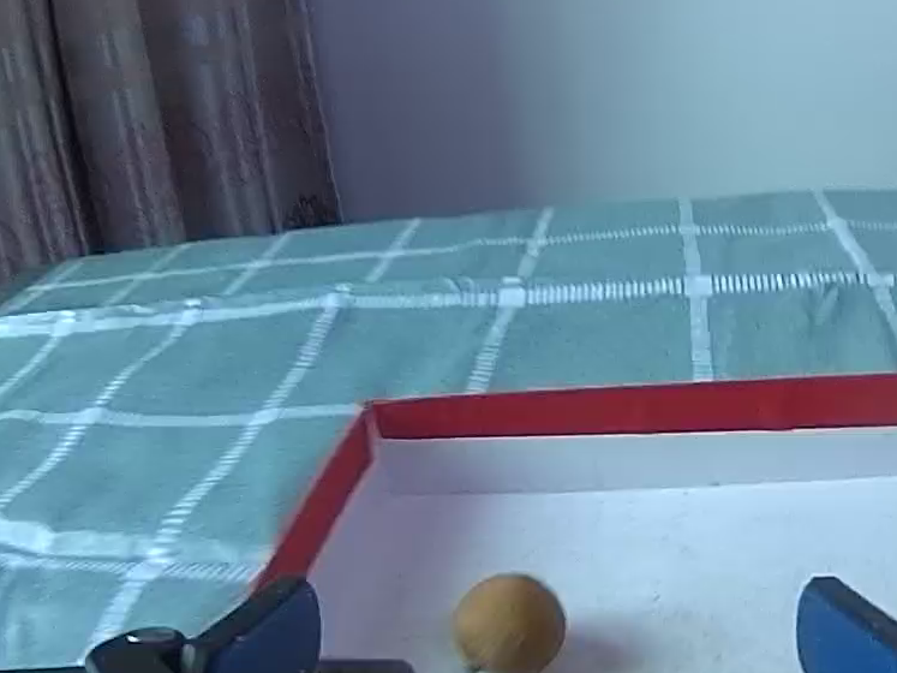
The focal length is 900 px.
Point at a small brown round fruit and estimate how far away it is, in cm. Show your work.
Pixel: (508, 627)
Edges: (450, 628), (566, 628)
Size in pixels = 566 - 450 = 116 px
Actual size ~ 2.8 cm
Depth = focal length * actual size / size in pixels = 900 * 2.8 / 116 = 21.7 cm
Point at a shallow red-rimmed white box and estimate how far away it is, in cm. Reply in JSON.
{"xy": [776, 411], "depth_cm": 27.0}
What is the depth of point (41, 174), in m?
0.788
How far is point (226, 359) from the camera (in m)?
0.404
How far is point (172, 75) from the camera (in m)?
1.039
